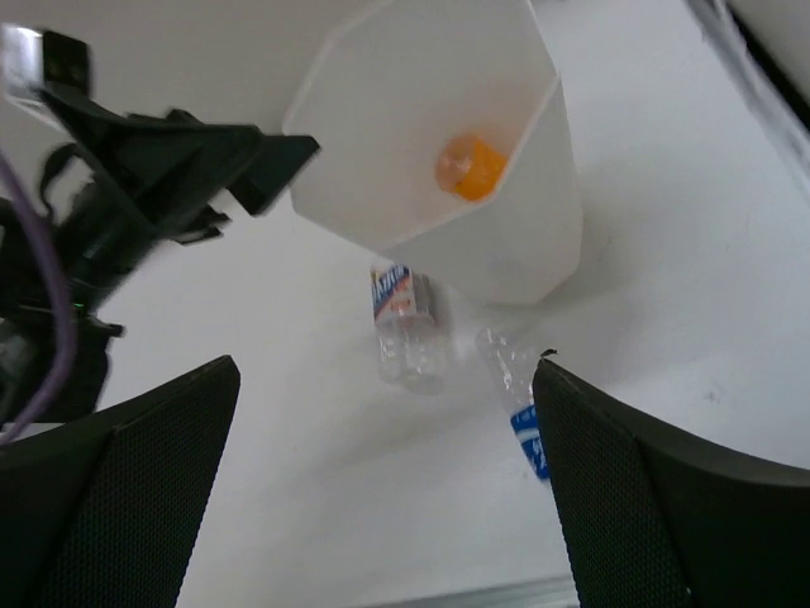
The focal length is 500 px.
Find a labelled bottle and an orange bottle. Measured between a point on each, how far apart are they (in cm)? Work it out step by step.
Labelled bottle: pixel (411, 342), depth: about 61.4 cm
Orange bottle: pixel (468, 165), depth: about 54.7 cm
Offset across the image: about 20.9 cm
Depth offset = 61.4 - 54.7 = 6.7 cm
Straight-line distance = sqrt(offset across the image^2 + depth offset^2) = sqrt(20.9^2 + 6.7^2) = 21.9 cm
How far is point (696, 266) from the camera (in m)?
0.50
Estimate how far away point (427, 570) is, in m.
0.56
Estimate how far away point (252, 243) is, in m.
0.82
